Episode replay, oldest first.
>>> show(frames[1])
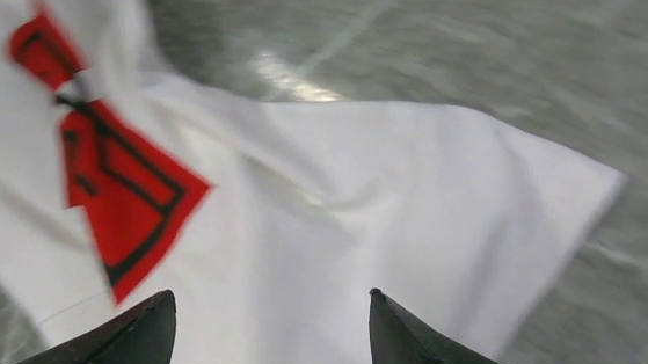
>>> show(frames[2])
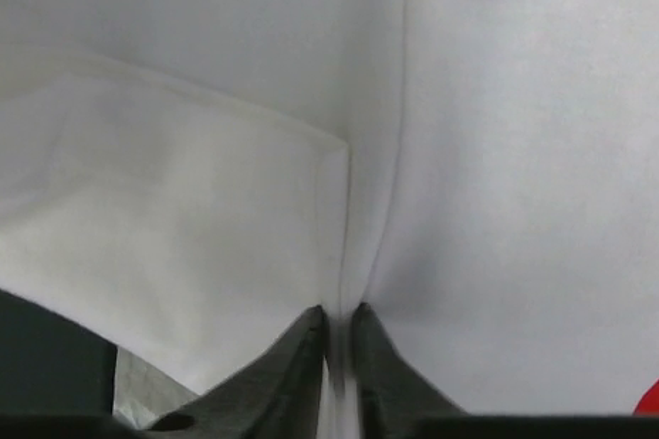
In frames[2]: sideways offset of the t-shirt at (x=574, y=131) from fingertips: Right 0.053 m
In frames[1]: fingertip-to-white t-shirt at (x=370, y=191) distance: 0.139 m
